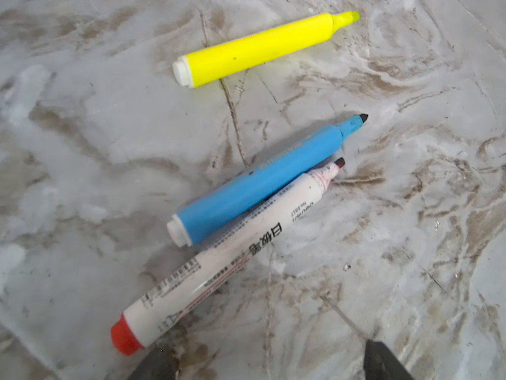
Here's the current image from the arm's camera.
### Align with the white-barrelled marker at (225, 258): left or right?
Left

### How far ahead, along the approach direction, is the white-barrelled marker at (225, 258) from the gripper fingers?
Around 0.049 meters

